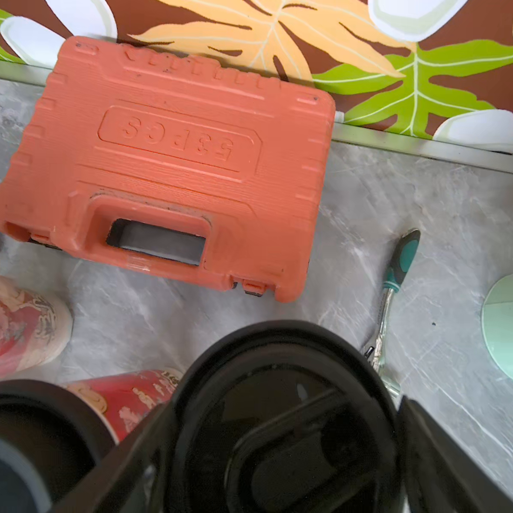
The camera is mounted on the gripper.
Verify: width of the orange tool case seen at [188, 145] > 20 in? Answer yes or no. No.
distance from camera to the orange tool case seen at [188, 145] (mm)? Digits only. 251
